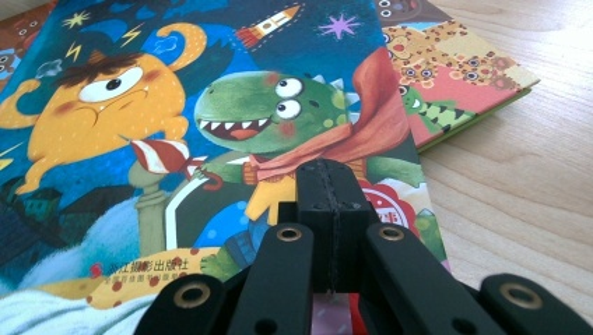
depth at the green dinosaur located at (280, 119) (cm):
13.7
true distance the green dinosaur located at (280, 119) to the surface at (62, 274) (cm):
10.5
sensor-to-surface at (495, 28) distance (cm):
18.5
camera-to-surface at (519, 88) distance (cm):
13.8
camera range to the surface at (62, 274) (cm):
11.5
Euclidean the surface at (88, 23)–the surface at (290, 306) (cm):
23.8
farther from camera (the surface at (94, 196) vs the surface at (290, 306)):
surface at (94, 196)
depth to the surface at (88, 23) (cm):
20.2
